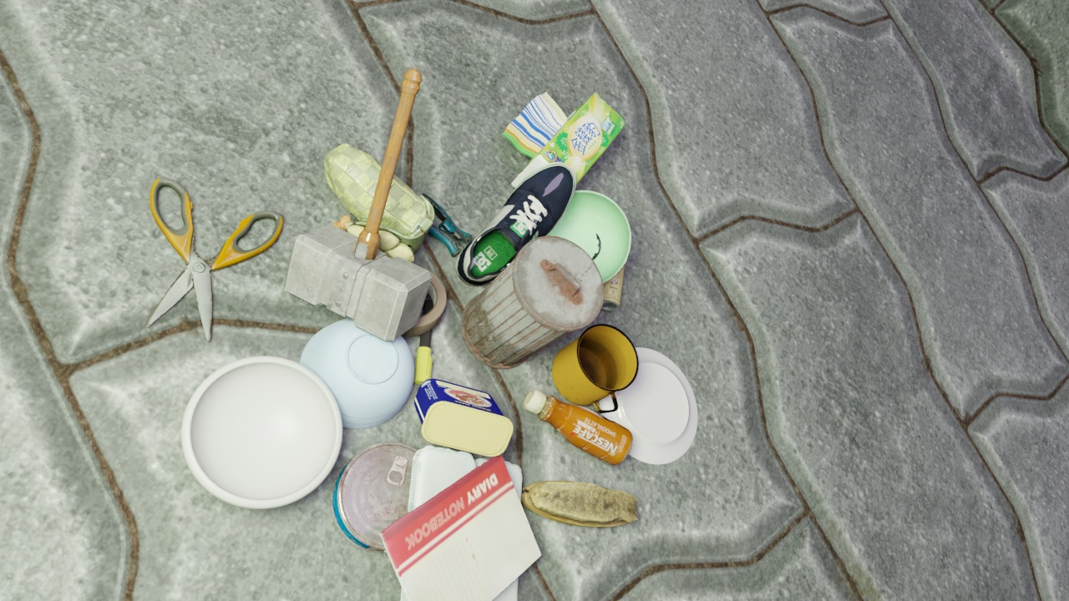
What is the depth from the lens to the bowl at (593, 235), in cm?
120.3
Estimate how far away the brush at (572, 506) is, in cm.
107.0
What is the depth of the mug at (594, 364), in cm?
112.8
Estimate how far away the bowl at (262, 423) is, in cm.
89.9
